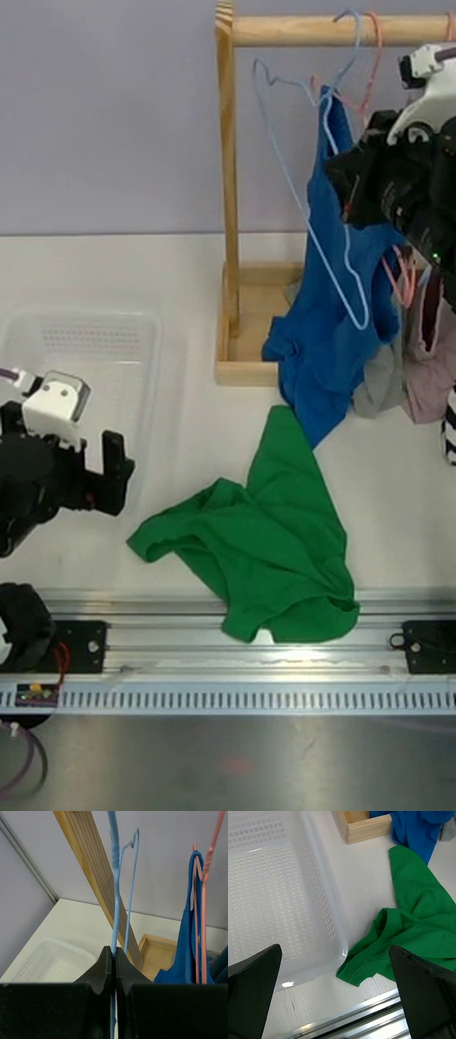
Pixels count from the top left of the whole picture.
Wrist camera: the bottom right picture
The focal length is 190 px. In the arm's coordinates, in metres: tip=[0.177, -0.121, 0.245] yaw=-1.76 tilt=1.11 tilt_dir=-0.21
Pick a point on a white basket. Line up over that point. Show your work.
White basket: at (289, 983)
Where the gripper would land: (332, 961)
Offset right in the image ~ -0.062 m
Offset up in the image ~ -0.032 m
Image right, in the arm's axes = (cos(yaw), sin(yaw)) = (cos(-1.76), sin(-1.76)) = (-0.188, -0.982)
Image up, in the arm's axes = (-sin(yaw), cos(yaw)) = (0.982, -0.188)
Move = offset right * image right + offset up * image up = -0.062 * (-0.188, -0.982) + (-0.032) * (0.982, -0.188) = (-0.020, 0.067) m
Target = tip + move = (0.177, -0.121) + (-0.020, 0.067) = (0.157, -0.054) m
Length of the move = sqrt((-0.020)**2 + 0.067**2) = 0.070 m
Lined up to begin with (within 0.02 m)? 0.070 >= 0.02, so no
